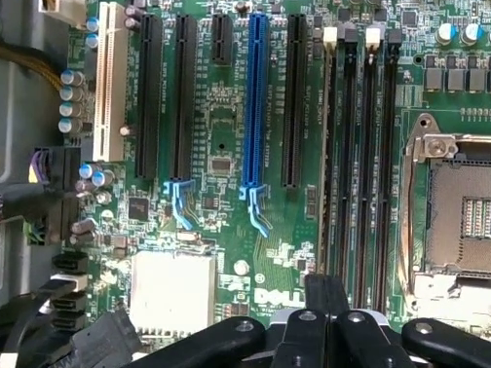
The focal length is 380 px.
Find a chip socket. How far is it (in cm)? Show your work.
Position in the image: (478, 237)
Opposite edges: (476, 276), (483, 162)
Apparent span = √((483 − 476)² + (276 − 162)²) = 114 px
Physical span ≈ 5.7 cm
Distance = focal length × physical span / apparent span = 380 × 5.7 / 114 = 19.0 cm
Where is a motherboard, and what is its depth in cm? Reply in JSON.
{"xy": [348, 105], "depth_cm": 20.0}
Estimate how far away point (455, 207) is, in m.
0.19
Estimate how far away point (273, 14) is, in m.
0.21
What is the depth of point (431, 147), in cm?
19.2
